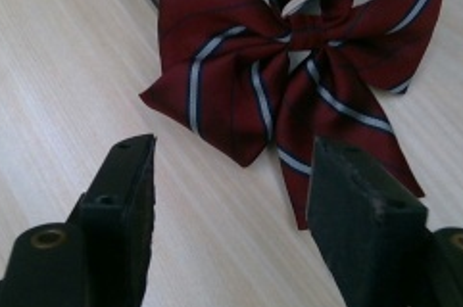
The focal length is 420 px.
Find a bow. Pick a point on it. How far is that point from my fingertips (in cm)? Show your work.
Where the fingertips would meet: pixel (224, 160), depth ≈ 11.2 cm
Bow: pixel (252, 100), depth ≈ 20.2 cm
Forward = object depth - fingertip depth = 20.2 - 11.2 = 9.0 cm
Right of the fingertips ≈ 2.1 cm
Down from the fingertips ≈ -2.4 cm
Total distance = √(forward² + right² + down²) = √(9.0² + 2.1² + (-2.4)²) = 9.5 cm
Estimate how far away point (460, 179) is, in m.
0.206
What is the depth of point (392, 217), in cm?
6.7
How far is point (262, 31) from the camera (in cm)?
18.3
